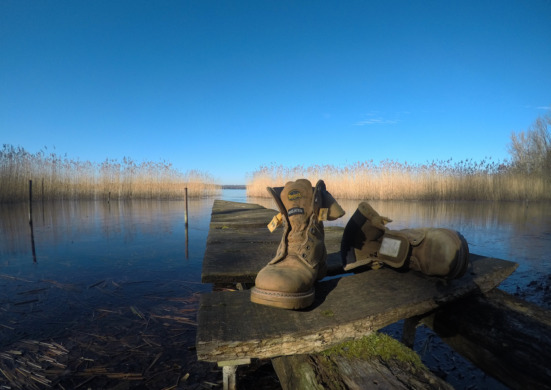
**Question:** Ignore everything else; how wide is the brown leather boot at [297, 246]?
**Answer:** approx. 12.0 cm

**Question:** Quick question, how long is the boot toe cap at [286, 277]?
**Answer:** approx. 9.8 cm

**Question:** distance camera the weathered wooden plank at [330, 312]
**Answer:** approx. 50.1 cm

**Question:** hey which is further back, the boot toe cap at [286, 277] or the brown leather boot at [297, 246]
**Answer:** the brown leather boot

